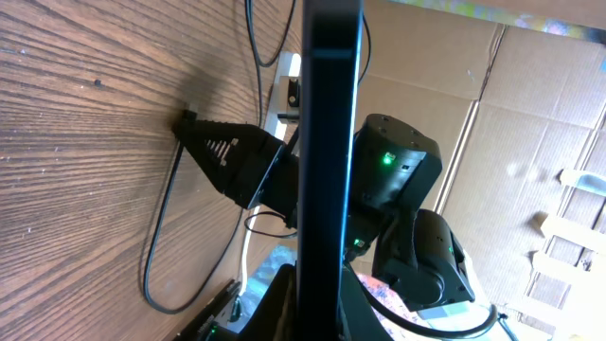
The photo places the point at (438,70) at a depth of 0.870 m.
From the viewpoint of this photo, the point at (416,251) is 0.255 m away.
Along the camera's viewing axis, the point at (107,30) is 0.196 m out.
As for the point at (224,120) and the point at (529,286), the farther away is the point at (529,286).
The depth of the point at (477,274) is 0.911 m.
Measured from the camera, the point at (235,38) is 0.353 m away.
